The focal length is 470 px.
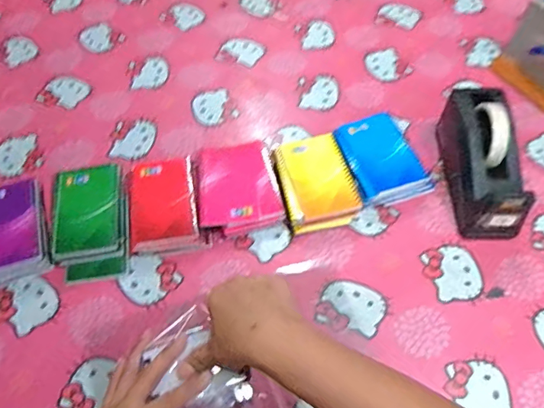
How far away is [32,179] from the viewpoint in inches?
26.33

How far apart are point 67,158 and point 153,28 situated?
0.343 metres

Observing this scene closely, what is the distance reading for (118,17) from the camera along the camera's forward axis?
929mm

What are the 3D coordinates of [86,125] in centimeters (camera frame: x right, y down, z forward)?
(-30.8, -13.1, 77.6)

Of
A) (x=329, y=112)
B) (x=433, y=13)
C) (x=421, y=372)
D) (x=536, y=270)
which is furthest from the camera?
(x=433, y=13)

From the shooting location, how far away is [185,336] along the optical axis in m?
0.444

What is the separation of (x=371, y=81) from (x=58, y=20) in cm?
64.7

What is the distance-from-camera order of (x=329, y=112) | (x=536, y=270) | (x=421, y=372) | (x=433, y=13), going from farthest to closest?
(x=433, y=13) > (x=329, y=112) > (x=536, y=270) > (x=421, y=372)

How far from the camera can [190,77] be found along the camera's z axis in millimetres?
834

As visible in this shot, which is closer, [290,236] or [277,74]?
[290,236]

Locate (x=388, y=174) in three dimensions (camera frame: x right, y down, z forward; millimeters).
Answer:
(167, -43, 673)

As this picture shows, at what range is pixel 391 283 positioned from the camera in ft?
2.034

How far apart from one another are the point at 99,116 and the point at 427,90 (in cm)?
55.7

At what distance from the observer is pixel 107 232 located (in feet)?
2.056

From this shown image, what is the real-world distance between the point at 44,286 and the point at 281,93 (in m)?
0.476

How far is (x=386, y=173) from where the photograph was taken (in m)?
0.674

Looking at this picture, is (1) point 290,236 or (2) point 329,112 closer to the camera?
(1) point 290,236

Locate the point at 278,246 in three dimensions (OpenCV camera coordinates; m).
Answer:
(0.009, 0.059, 0.648)

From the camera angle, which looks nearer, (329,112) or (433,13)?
(329,112)

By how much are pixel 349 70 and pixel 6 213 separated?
1.941 ft

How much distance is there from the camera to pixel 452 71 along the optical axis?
838 millimetres

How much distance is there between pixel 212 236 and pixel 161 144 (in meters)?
0.193

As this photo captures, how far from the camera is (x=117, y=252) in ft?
2.062
